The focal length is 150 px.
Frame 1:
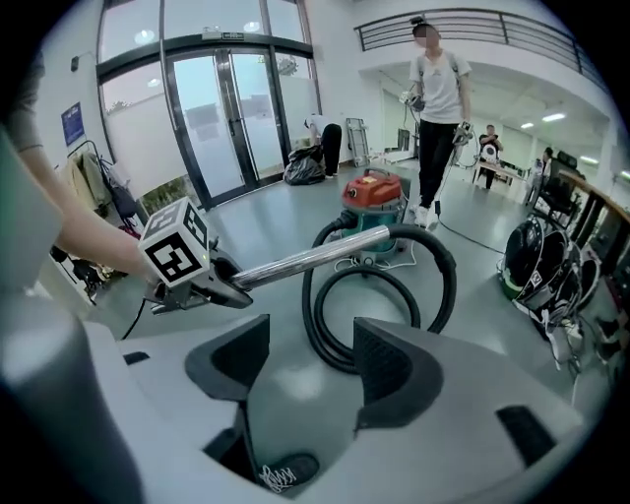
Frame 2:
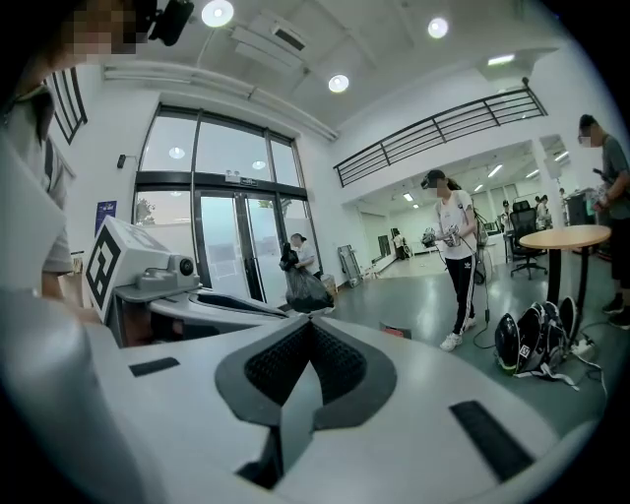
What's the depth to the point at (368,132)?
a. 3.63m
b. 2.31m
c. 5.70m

a

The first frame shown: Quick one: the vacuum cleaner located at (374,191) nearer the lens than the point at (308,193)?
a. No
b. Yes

b

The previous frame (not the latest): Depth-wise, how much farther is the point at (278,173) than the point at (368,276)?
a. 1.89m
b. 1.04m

a

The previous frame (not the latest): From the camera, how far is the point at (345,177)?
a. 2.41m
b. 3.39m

a

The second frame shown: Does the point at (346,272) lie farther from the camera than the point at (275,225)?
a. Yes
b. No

a

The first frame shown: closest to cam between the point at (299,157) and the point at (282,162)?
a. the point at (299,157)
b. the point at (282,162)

a

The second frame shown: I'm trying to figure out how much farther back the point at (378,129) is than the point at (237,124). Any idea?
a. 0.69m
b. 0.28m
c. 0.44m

a

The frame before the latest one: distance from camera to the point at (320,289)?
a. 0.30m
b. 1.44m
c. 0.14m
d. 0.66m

d

